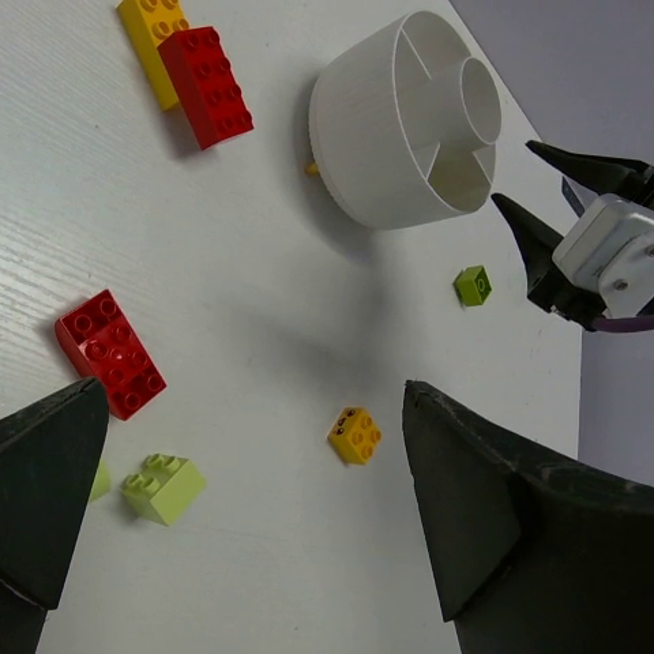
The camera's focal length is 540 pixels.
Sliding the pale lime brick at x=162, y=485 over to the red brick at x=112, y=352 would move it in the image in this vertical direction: up.
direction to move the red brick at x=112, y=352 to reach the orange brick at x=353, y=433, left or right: right
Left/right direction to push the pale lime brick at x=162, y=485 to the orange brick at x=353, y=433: right.
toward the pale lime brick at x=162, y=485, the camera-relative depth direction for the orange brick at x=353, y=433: closer
